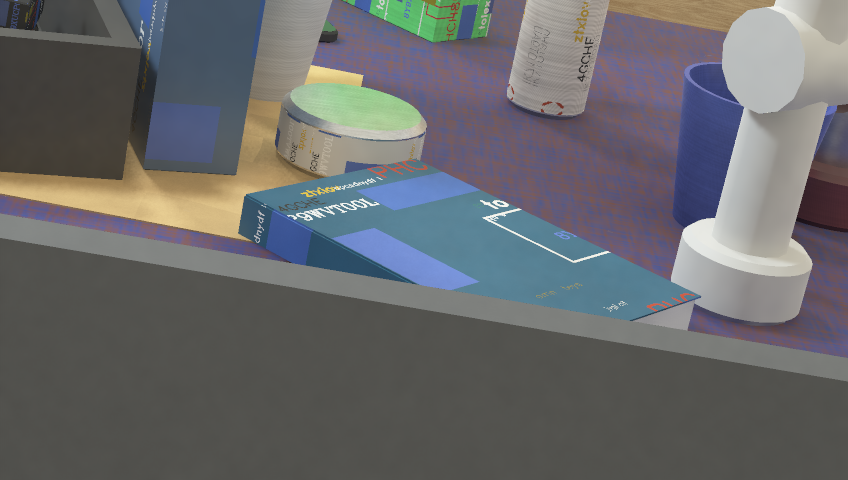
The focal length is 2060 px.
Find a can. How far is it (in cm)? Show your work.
Pixel: (346, 129)
Endpoints: (277, 131), (425, 131)
Size in the image = 425 − 277 = 148 px
Real size ≈ 8.5 cm
Depth = focal length × real size / size in the image = 2060 × 8.5 / 148 = 118.3 cm
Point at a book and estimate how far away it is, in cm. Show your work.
Pixel: (453, 243)
Endpoints: (249, 193), (618, 256)
Size in the image = √((618 − 249)² + (256 − 193)²) = 374 px
Real size ≈ 19.6 cm
Depth = focal length × real size / size in the image = 2060 × 19.6 / 374 = 108.0 cm
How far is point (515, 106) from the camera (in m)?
1.364
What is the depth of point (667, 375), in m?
0.685
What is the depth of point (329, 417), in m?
0.689
